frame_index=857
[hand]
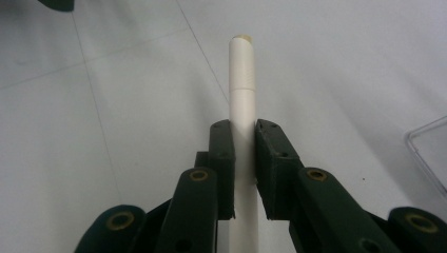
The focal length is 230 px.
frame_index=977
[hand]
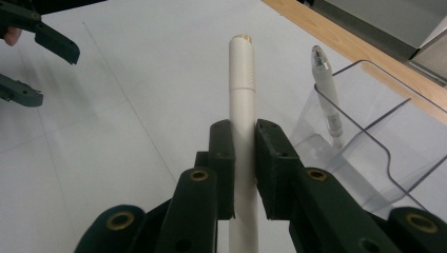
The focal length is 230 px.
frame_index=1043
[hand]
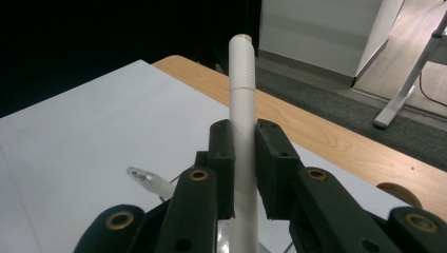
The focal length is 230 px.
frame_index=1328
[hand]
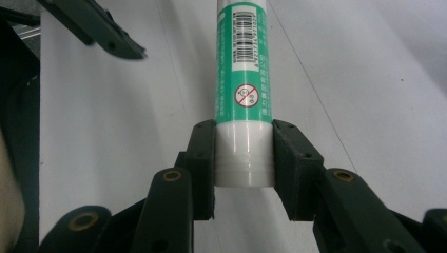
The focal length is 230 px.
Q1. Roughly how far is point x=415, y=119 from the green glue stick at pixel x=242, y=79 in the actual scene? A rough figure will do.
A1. 14 centimetres.

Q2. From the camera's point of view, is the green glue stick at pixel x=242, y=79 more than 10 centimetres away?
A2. No.

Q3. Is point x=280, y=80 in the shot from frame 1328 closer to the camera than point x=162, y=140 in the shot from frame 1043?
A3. Yes.

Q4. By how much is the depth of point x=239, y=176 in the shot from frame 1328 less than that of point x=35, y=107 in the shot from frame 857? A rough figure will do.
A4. 9 centimetres.

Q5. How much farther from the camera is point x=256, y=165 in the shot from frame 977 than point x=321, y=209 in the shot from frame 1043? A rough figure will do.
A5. 4 centimetres.

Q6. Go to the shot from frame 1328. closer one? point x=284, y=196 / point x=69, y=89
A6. Point x=284, y=196.

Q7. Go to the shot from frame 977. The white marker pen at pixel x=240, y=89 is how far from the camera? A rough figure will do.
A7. 9 centimetres.

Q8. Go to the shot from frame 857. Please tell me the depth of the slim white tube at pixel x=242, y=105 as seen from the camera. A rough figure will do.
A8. 9 centimetres.

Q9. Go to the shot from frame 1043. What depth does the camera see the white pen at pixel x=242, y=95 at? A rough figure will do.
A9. 9 centimetres.

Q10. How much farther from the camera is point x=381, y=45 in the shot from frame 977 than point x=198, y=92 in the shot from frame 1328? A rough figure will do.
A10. 128 centimetres.

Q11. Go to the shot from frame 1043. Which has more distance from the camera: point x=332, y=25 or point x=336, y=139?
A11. Point x=332, y=25.

